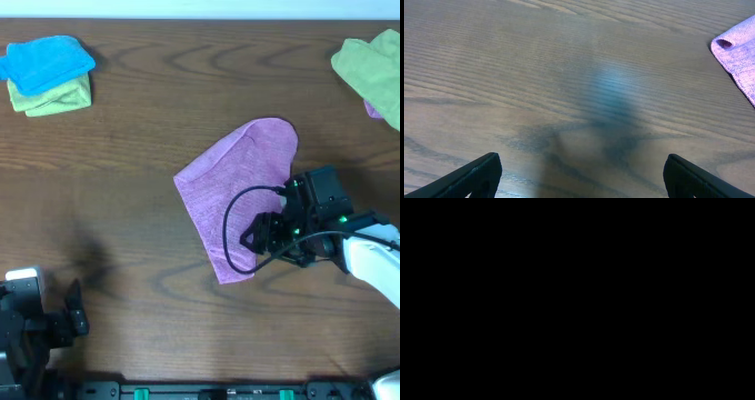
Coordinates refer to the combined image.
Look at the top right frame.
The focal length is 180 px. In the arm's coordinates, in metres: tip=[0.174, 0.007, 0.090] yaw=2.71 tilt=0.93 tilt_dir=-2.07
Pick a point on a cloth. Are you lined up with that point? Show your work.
Cloth: at (739, 52)
Where the gripper would land if lowered straight down: (570, 176)
Error right in the picture: about 0.264 m
Error up in the picture: about 0.184 m
Picture right, in the arm's axes = (cos(yaw), sin(yaw)) = (cos(2.71), sin(2.71)) = (-0.908, 0.418)
Picture up, in the arm's axes = (-sin(yaw), cos(yaw)) = (-0.418, -0.908)
Move = error right * picture right + error up * picture up = 0.264 * (-0.908, 0.418) + 0.184 * (-0.418, -0.908) = (-0.317, -0.057) m
Target = tip + move = (0.174, 0.007) + (-0.317, -0.057) = (-0.143, -0.050) m
Distance to move = sqrt((-0.317)^2 + (-0.057)^2) = 0.322 m
Lined up (within 0.02 m)? 0.322 >= 0.02, so no
